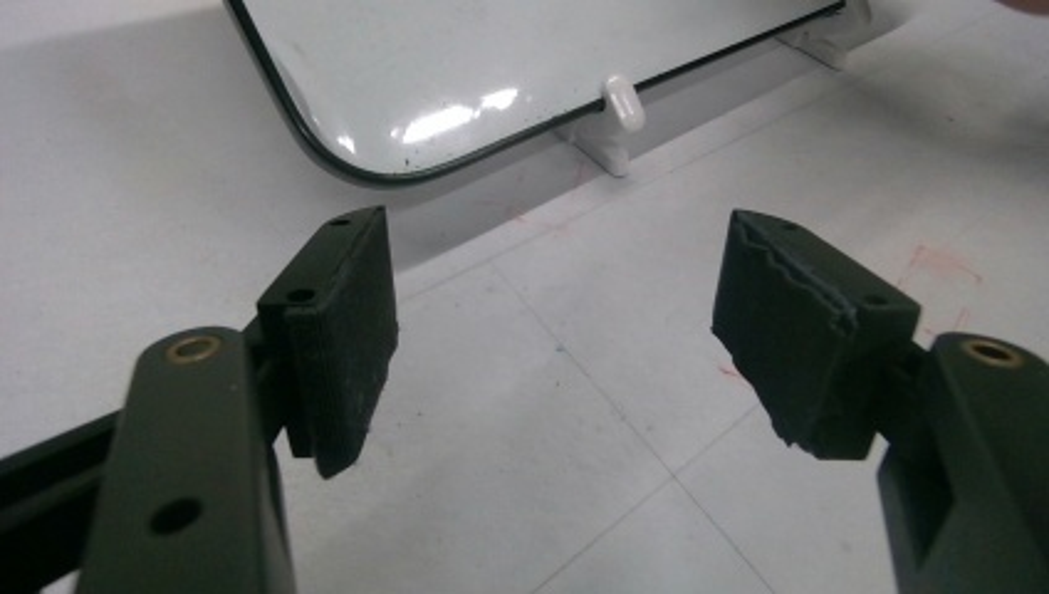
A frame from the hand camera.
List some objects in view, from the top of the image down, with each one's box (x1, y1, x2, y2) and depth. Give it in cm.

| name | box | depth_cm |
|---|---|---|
| white glossy board | [230, 0, 839, 178] | 16.2 |
| white plastic hook | [559, 74, 646, 176] | 21.5 |

